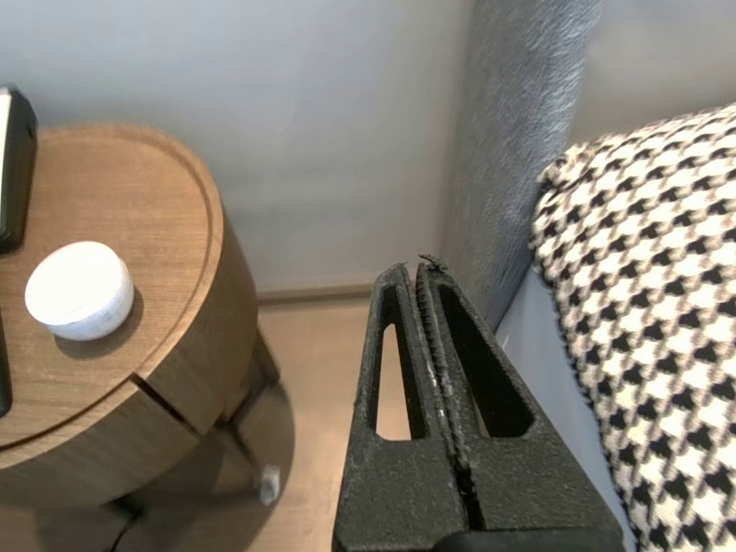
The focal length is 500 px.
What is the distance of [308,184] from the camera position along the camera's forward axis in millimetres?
750

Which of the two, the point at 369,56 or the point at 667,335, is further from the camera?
the point at 369,56

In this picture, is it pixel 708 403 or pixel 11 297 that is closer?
pixel 708 403

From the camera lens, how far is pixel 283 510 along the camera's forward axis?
2.914ft

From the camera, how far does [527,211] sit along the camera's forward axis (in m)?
0.438

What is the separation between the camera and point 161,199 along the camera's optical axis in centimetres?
53.5

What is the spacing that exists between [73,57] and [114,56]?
4.9cm

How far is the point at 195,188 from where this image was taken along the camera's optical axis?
549mm

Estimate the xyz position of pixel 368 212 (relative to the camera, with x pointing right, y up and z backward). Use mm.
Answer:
(-1, 103, -814)

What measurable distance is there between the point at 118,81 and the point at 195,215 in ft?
0.711

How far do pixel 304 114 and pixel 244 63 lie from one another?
10.1 centimetres

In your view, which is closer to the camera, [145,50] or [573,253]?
[573,253]

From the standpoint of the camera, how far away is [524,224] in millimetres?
448

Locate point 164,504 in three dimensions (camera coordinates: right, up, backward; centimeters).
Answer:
(-38.3, -43.0, -89.7)

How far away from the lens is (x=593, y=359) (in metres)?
0.358

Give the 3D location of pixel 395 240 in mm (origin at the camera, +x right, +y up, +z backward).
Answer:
(47, 62, -878)

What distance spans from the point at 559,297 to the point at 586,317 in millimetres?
35

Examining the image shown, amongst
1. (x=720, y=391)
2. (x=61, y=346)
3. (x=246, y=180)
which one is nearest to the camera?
(x=720, y=391)

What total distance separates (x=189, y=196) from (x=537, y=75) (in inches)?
14.59

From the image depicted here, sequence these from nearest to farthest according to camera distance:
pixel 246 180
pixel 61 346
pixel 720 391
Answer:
pixel 720 391 < pixel 61 346 < pixel 246 180

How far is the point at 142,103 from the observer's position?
609 millimetres

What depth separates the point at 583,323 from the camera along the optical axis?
37.1cm

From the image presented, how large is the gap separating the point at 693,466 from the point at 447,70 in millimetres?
481
